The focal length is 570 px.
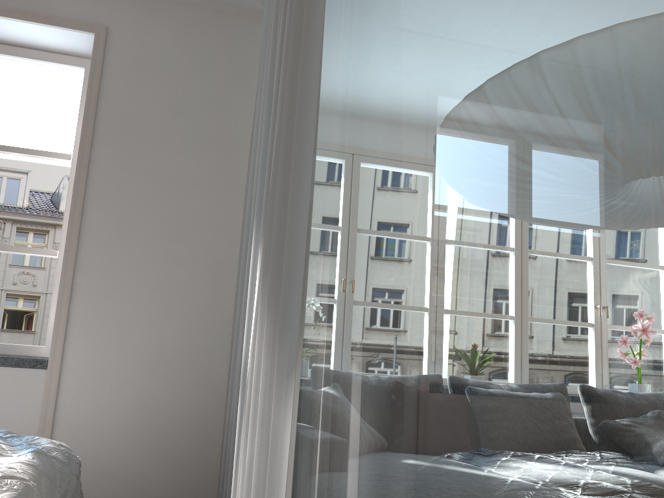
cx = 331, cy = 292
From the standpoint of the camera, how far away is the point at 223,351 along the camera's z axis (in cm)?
287

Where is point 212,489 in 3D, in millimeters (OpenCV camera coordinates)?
(-576, 949, 2760)

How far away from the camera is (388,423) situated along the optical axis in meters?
0.80

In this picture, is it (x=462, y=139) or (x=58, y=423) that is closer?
(x=462, y=139)

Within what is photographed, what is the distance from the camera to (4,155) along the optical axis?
2845 cm

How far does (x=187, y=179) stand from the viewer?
2962mm

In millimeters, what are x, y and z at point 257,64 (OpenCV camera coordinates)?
(-411, -1250, 3148)

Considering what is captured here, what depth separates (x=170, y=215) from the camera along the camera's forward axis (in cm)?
291

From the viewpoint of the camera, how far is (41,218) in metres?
57.8

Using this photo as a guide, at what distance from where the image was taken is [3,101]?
92.5 ft

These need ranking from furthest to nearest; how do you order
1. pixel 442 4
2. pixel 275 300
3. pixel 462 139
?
pixel 275 300, pixel 442 4, pixel 462 139

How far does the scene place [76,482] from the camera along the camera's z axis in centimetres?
189

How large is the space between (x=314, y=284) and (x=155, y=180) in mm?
1794

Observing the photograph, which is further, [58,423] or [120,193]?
[120,193]

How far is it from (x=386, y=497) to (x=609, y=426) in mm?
461

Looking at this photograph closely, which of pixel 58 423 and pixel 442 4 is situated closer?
pixel 442 4

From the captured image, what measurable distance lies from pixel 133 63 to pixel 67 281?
1188 millimetres

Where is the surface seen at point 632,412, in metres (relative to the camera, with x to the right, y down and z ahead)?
(0.19, 0.08, 0.36)

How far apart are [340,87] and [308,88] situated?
0.41 ft

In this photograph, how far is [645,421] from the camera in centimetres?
35

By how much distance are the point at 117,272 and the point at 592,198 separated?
2.70 metres

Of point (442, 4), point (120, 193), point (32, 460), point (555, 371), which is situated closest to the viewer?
point (555, 371)

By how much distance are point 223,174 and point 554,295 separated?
274cm
